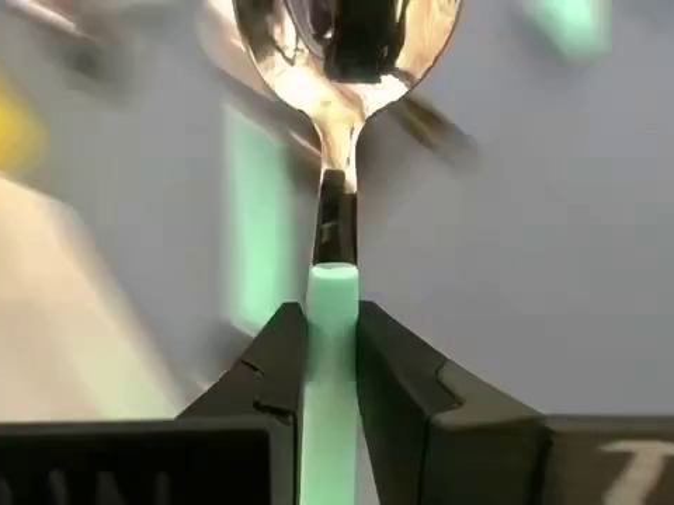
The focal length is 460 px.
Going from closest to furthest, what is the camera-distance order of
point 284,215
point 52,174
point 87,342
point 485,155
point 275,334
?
1. point 275,334
2. point 485,155
3. point 284,215
4. point 87,342
5. point 52,174

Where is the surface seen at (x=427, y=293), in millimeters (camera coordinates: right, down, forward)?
(42, 20, 221)

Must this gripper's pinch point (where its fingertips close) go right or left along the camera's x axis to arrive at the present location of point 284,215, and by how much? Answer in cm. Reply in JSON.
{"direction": "left", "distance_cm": 3.0}

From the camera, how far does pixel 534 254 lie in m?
0.210

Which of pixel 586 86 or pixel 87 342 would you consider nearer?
pixel 586 86

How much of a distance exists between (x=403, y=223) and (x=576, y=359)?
0.094m

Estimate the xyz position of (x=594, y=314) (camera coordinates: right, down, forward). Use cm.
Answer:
(10.7, 2.6, 20.0)

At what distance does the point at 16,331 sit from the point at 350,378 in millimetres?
304

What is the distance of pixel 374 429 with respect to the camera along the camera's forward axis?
8.9 centimetres

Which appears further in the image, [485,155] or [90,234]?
[90,234]

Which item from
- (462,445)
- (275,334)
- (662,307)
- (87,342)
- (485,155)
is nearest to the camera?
(462,445)

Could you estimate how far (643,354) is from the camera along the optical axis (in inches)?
7.58

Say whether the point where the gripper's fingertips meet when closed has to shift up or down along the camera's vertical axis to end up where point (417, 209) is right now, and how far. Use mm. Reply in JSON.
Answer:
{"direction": "up", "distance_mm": 40}

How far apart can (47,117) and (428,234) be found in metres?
0.298

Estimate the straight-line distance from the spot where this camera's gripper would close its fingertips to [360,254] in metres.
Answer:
0.125

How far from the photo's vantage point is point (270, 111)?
262mm

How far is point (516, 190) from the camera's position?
21.6 centimetres

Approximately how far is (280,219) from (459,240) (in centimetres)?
9.4

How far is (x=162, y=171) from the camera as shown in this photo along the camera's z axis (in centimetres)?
28.1

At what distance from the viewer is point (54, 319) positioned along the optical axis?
28.9 centimetres

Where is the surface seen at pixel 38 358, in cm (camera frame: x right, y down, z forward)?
(-20.1, 7.1, 29.0)

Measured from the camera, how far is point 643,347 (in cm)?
19.3

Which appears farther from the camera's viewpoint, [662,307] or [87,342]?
[87,342]

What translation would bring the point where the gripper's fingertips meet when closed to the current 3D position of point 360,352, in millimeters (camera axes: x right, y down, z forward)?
(4, 2, -15)

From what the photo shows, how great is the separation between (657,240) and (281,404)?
194mm

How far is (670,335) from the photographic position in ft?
0.626

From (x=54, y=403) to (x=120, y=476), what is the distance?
309 millimetres
